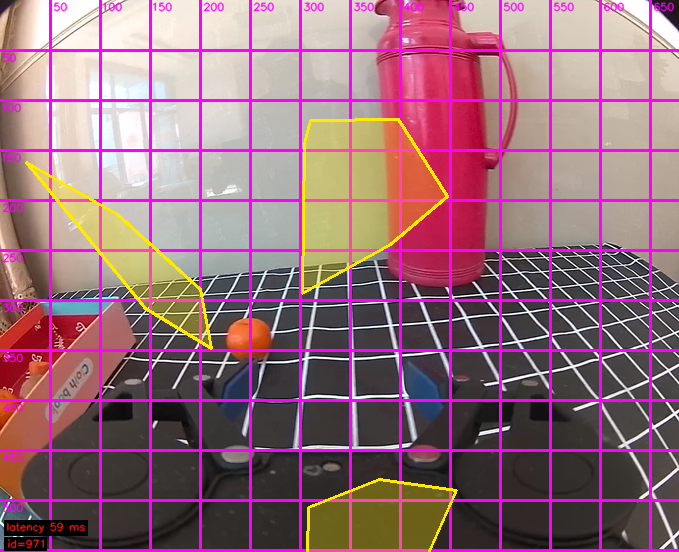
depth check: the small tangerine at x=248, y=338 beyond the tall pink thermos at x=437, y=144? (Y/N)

N.

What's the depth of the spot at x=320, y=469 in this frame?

5.3 cm.

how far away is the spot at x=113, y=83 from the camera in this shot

35.1 cm.

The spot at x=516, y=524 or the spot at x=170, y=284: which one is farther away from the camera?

The spot at x=170, y=284.

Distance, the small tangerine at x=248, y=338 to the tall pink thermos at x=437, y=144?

27.6 cm.

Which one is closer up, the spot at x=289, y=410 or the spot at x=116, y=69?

The spot at x=289, y=410.

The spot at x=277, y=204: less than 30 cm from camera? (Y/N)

N.

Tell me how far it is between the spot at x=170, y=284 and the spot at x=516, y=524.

50.0 cm.

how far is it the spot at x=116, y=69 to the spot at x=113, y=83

2.6 cm.

